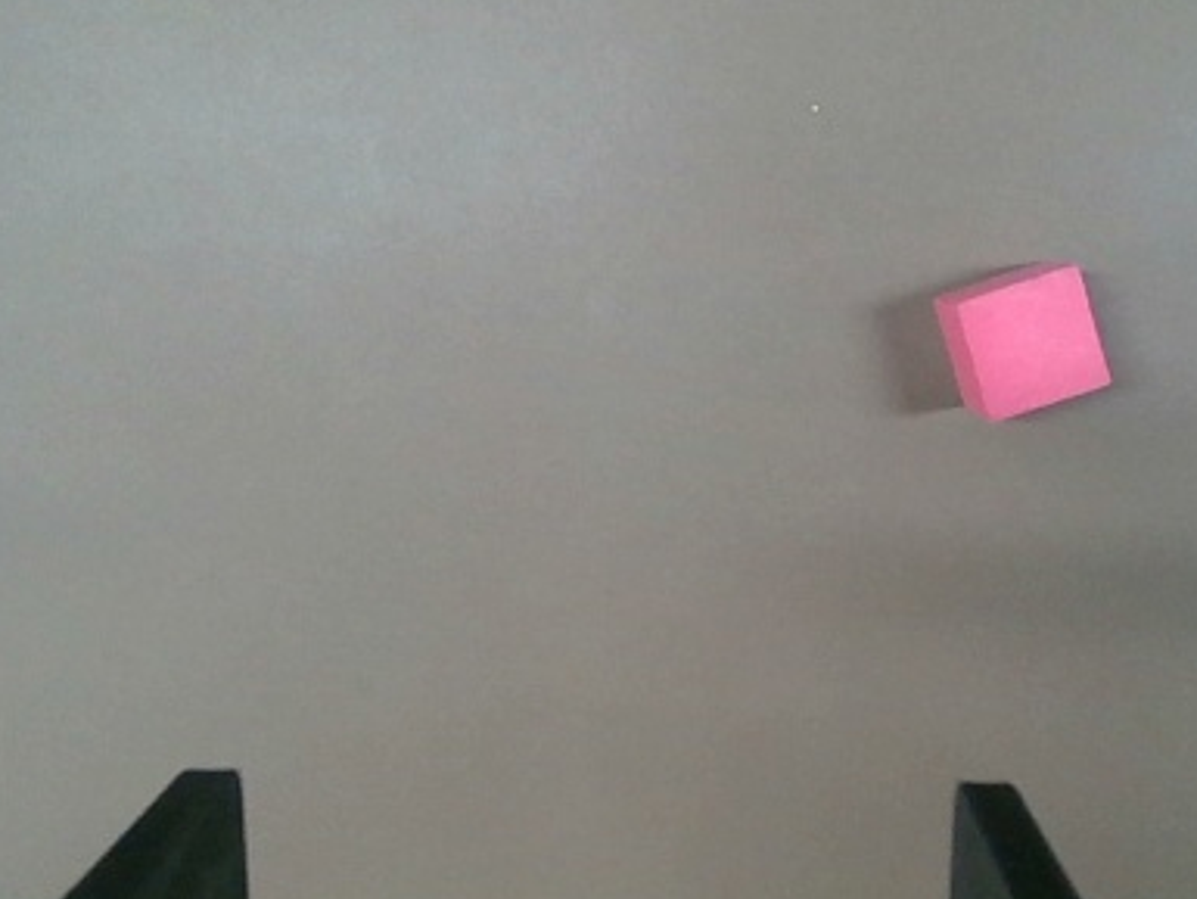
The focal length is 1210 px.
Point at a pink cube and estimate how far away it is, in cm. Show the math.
Location: (1021, 334)
Edges: (954, 361), (1091, 320)
Span in pixels = sqrt((1091 - 954)^2 + (361 - 320)^2) = 143 px
True span ≈ 6.5 cm
Distance from the camera = focal length * true span / span in pixels = 1210 * 6.5 / 143 = 55.0 cm
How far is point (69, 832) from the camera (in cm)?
67.8
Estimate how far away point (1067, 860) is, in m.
0.655
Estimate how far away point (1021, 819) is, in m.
0.139
